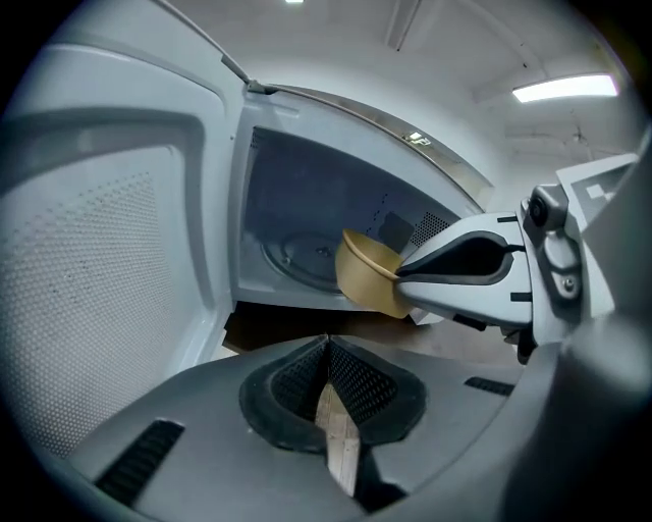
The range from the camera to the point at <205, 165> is 7 cm.
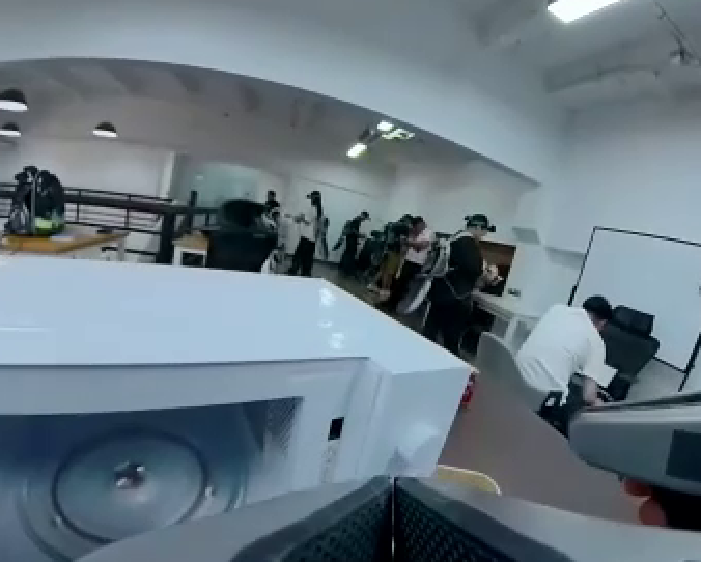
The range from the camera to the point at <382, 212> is 532 cm.
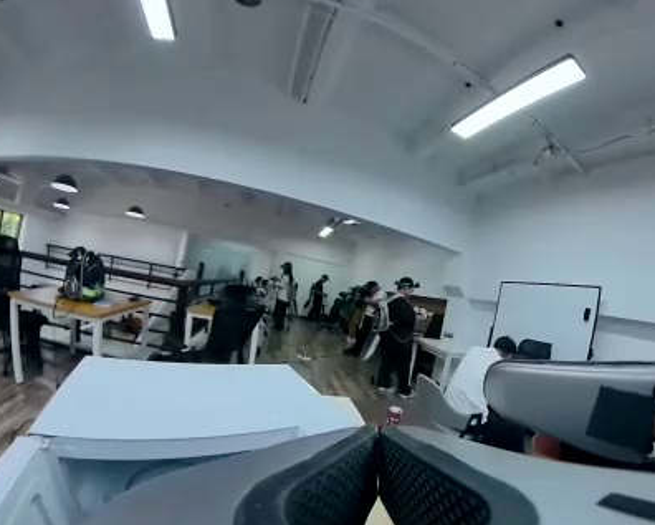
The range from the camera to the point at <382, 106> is 282 cm.
